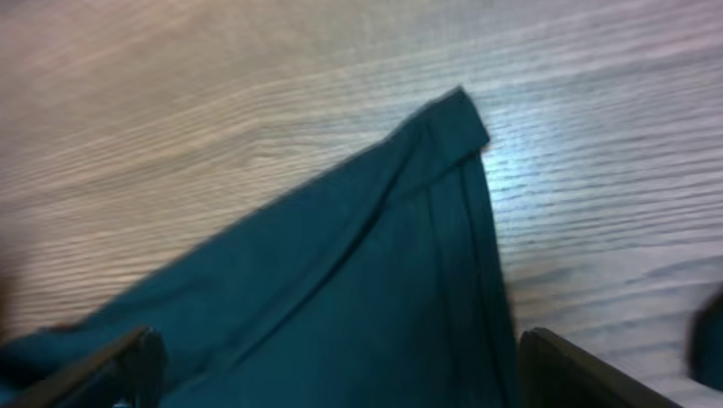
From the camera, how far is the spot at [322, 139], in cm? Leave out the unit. 23.9
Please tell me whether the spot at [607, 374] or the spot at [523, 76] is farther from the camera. spot at [523, 76]
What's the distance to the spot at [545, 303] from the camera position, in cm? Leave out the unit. 20.2
